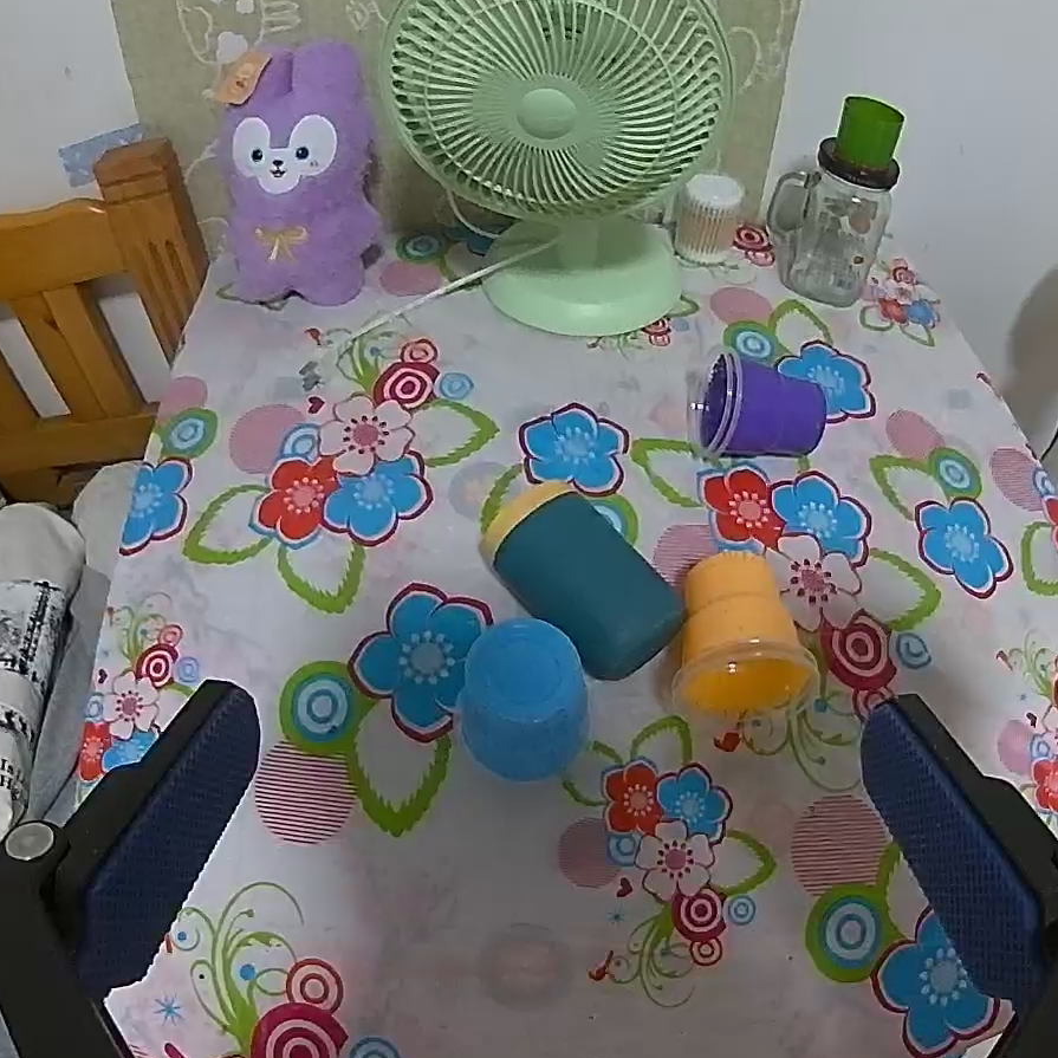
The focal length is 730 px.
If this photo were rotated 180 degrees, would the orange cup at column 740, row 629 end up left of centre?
yes

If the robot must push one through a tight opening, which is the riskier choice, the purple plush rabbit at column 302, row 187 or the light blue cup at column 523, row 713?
the purple plush rabbit

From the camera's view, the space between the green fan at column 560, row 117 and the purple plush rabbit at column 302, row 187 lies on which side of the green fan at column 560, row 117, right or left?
left

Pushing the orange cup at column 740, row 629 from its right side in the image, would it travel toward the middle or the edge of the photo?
the middle

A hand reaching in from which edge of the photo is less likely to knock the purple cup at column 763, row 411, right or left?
left

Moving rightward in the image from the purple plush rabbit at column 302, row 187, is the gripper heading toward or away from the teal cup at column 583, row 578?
toward

